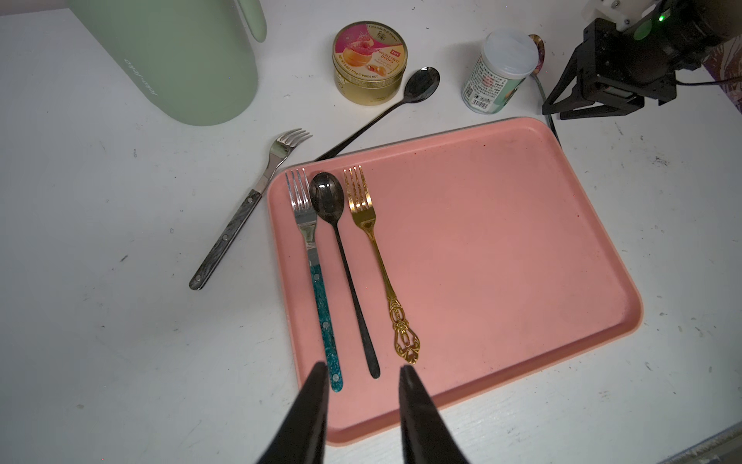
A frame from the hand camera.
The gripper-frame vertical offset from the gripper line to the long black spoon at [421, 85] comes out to 9 cm up.
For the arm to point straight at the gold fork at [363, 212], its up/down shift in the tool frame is 4 cm down.
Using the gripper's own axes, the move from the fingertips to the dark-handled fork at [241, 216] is 14 cm left, 3 cm down and 20 cm forward.
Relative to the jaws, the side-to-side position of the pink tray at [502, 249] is 16 cm right.
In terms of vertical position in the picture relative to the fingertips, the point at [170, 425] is further down.
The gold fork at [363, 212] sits 22 cm from the gripper's fingertips.
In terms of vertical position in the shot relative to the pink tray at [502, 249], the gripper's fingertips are further down.
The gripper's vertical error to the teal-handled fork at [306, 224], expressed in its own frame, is 4 cm down.
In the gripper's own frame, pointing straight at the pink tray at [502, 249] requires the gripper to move down.
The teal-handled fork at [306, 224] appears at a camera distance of 29 cm.
